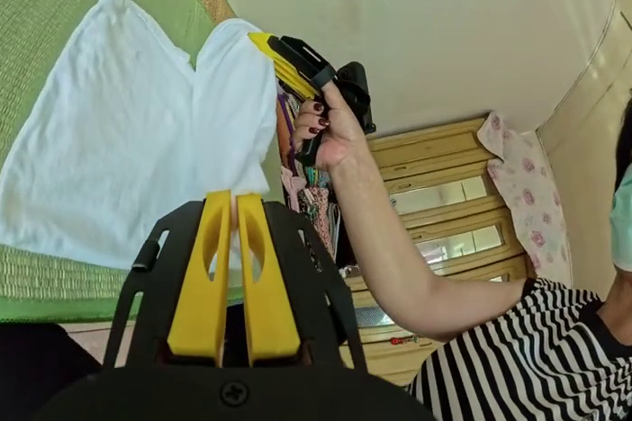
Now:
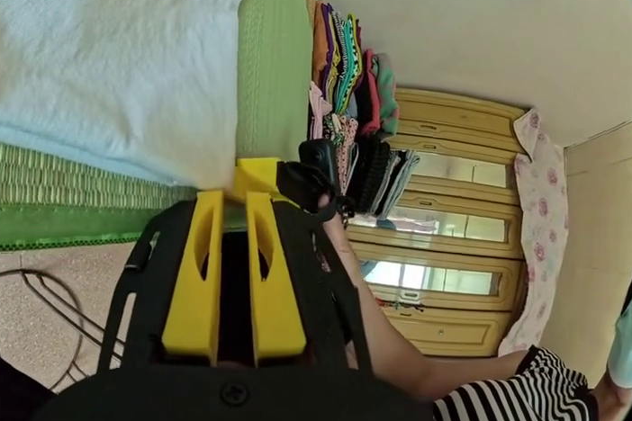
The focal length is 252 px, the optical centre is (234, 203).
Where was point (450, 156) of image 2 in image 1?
[426, 187]
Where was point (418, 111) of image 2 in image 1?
[386, 157]
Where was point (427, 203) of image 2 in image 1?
[416, 237]
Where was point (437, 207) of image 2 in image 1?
[426, 237]
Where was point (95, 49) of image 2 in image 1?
[142, 215]
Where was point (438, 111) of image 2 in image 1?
[405, 152]
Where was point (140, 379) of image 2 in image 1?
on the gripper
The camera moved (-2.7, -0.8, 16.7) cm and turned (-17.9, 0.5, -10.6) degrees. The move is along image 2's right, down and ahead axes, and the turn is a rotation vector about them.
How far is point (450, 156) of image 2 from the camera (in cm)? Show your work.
In image 1: (426, 187)
Lens distortion: too large to triangulate
Depth ≈ 133.8 cm
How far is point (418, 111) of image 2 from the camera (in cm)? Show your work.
In image 1: (386, 157)
Lens distortion: too large to triangulate
Depth ≈ 142.5 cm
